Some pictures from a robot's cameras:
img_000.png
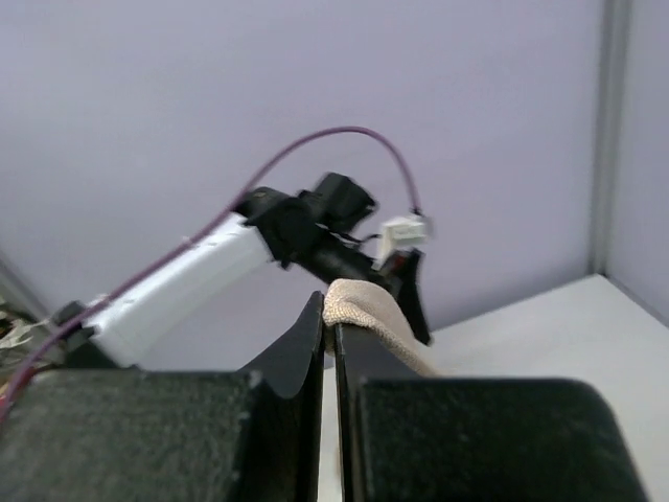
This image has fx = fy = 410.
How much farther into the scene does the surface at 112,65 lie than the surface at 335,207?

about 7.2 centimeters

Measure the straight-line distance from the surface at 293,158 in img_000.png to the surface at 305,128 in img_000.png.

about 5.3 centimeters

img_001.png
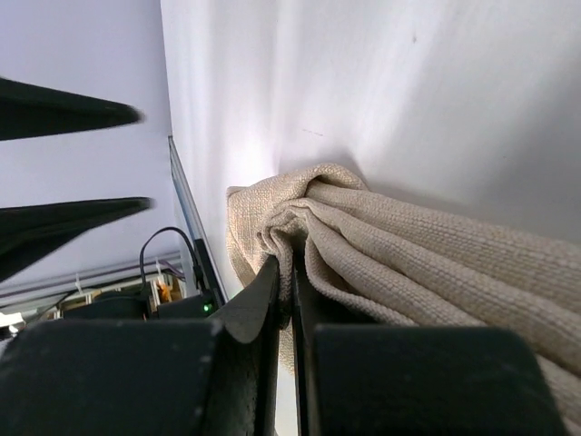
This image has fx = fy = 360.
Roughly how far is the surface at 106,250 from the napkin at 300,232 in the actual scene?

about 65.9 centimeters

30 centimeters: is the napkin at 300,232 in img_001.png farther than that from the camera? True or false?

false

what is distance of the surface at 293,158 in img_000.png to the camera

about 64.9 centimeters

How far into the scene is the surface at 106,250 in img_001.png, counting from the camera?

about 67.6 centimeters

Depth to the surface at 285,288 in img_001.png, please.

about 11.7 centimeters

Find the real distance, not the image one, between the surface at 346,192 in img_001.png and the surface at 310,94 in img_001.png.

about 4.4 centimeters

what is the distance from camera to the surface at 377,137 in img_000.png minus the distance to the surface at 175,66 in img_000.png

about 8.9 centimeters

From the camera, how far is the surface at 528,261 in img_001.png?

about 6.1 centimeters

